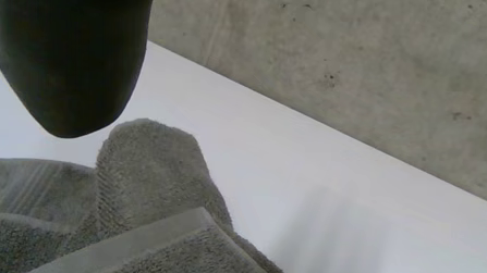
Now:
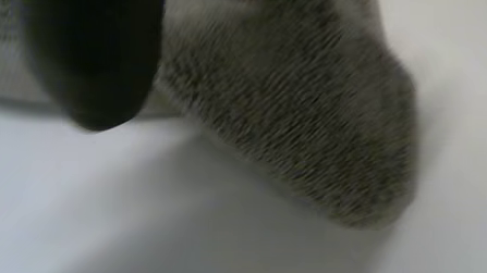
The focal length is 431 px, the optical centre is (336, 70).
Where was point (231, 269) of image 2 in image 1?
out of view
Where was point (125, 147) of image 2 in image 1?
out of view
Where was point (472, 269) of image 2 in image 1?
out of view
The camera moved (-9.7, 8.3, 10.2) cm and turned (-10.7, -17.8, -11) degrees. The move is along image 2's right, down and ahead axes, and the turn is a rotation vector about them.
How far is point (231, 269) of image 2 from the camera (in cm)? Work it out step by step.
In image 1: out of view, so can't triangulate
Depth ~ 19.0 cm
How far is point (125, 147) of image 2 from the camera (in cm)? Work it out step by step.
In image 1: out of view, so can't triangulate
Depth ~ 20.9 cm
